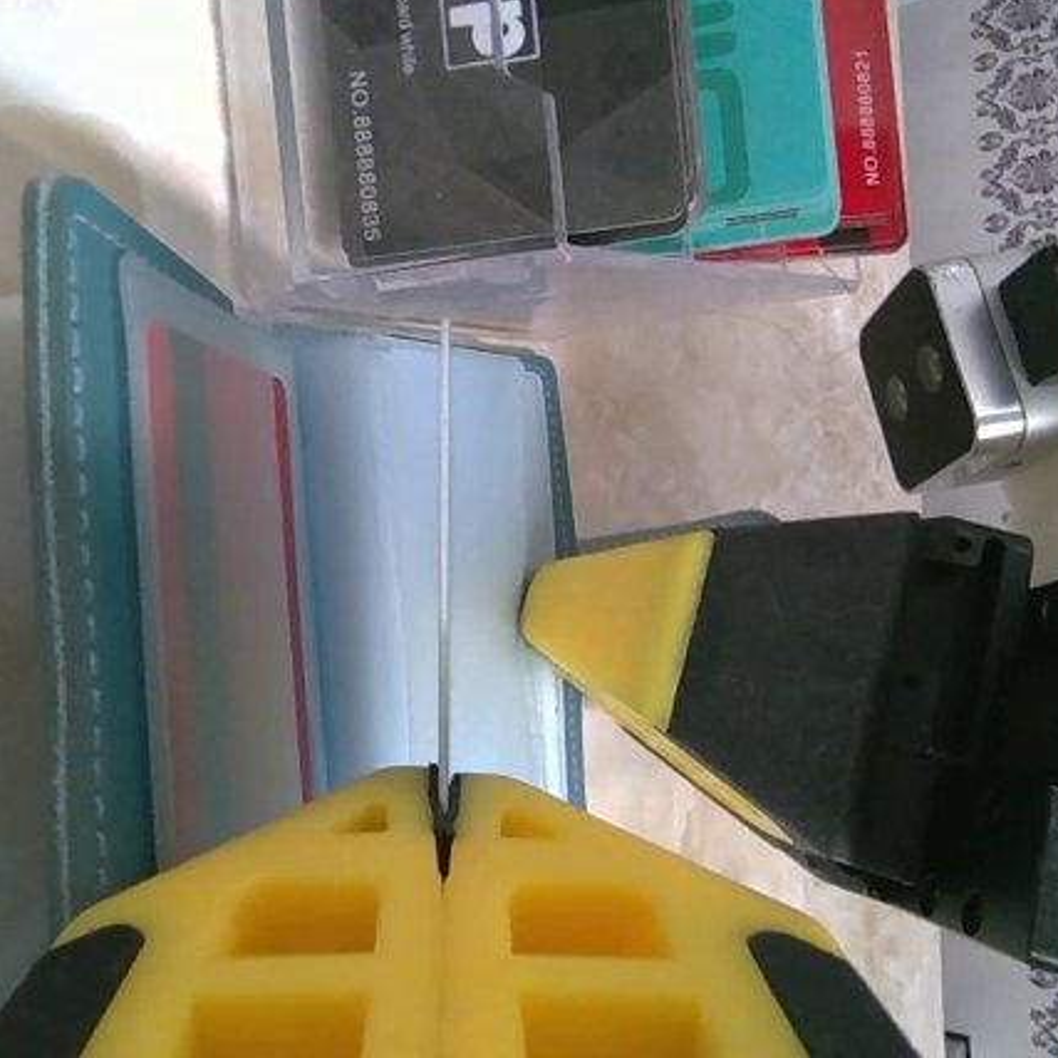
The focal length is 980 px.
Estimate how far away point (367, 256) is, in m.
0.155
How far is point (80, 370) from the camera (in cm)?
8.7
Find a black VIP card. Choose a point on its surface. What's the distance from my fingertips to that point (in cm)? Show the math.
Where the fingertips would meet: at (445, 827), depth ≈ 9.4 cm
Black VIP card: at (439, 135), depth ≈ 15.1 cm
Ahead = object depth − fingertip depth = 15.1 − 9.4 = 5.7 cm
Right of the fingertips ≈ 0.0 cm
Down from the fingertips ≈ -8.7 cm
Total distance = √(ahead² + right² + down²) = √(5.7² + 0.0² + (-8.7)²) = 10.4 cm
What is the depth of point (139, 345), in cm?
9.7
